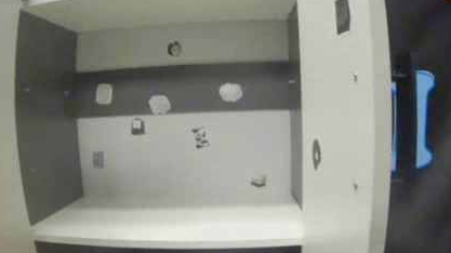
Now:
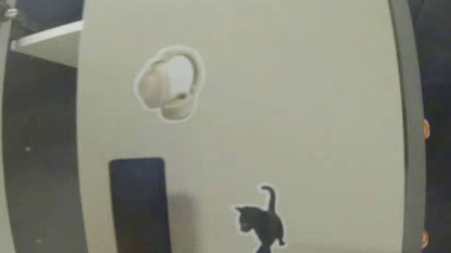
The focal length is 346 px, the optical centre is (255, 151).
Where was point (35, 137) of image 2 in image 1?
[34, 82]
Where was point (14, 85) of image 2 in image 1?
[21, 38]
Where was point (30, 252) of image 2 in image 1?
[29, 179]
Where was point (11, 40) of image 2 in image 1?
[22, 1]
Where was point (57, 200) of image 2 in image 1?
[46, 136]
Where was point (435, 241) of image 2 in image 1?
hidden
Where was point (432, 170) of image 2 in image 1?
hidden
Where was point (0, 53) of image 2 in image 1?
[15, 10]
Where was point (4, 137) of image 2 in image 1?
[15, 80]
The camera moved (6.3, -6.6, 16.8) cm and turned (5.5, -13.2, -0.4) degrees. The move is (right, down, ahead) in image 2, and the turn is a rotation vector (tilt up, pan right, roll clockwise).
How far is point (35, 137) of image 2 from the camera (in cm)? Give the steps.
Same point in image 1: (34, 82)
Lens distortion: too large to triangulate
Depth ~ 44.8 cm
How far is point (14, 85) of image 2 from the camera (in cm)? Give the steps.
Same point in image 1: (21, 38)
Lens distortion: too large to triangulate
Depth ~ 39.8 cm
